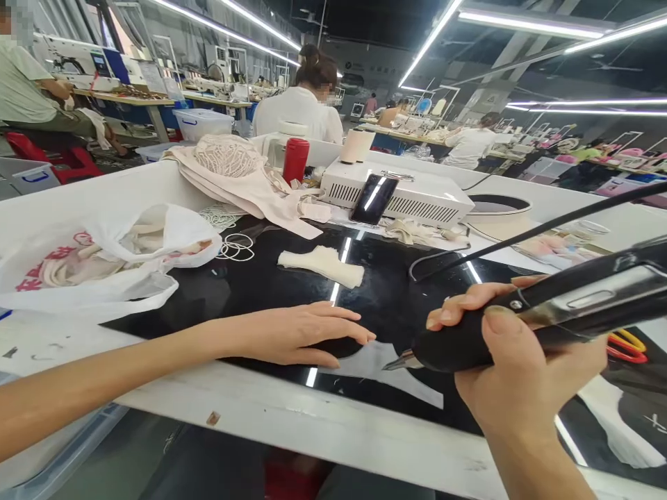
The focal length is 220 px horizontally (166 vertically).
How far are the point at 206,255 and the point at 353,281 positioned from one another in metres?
0.237

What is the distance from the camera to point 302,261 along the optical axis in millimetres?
375

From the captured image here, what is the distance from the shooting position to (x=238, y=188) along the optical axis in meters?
0.407

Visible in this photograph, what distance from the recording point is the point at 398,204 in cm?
60.7

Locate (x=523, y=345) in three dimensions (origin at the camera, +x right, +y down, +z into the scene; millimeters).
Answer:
(94, 64, 119)

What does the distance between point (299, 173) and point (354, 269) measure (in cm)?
45.2

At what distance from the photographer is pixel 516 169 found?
11.557 ft

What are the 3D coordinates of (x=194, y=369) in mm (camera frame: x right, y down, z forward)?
(-147, 168, 213)

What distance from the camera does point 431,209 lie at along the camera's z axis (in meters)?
0.603

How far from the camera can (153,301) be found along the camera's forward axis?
0.201 meters

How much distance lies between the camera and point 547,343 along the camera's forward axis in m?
0.144

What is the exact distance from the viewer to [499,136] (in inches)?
117.37

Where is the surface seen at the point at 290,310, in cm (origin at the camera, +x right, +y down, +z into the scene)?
(-5.3, 9.7, 25.5)

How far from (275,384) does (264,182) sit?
1.524 ft

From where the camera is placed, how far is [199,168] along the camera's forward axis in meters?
0.360
